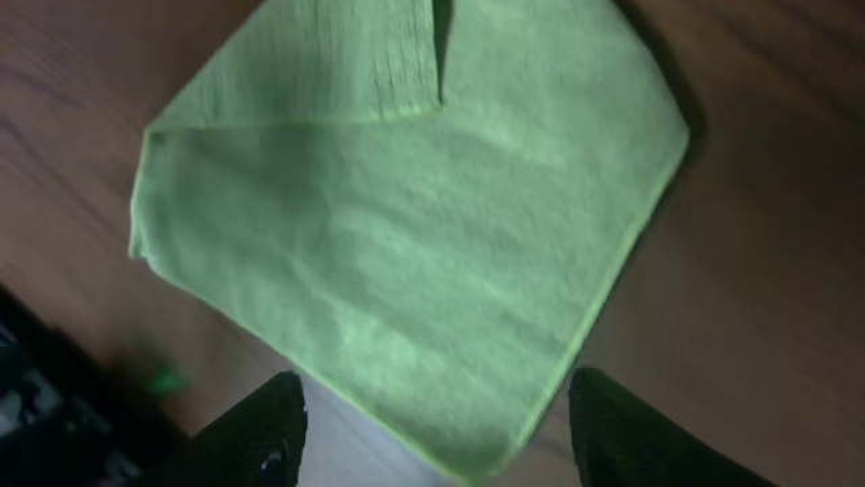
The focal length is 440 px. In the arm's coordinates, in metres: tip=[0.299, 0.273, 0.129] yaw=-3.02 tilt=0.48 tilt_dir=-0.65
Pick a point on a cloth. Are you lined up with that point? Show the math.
Cloth: at (412, 153)
Going straight down, the gripper lands at: (523, 285)
Offset right in the image ≈ -0.060 m
Offset up in the image ≈ 0.067 m
Image right, in the arm's axes = (cos(yaw), sin(yaw)) = (cos(-3.02), sin(-3.02)) = (-0.993, -0.121)
Image up, in the arm's axes = (-sin(yaw), cos(yaw)) = (0.121, -0.993)
Move = offset right × image right + offset up × image up = -0.060 × (-0.993, -0.121) + 0.067 × (0.121, -0.993) = (0.068, -0.059) m
Target = tip + move = (0.299, 0.273) + (0.068, -0.059) = (0.367, 0.214) m
Distance to move = √(0.068² + (-0.059)²) = 0.090 m
Lined up (within 0.02 m)? 0.090 ≥ 0.02, so no
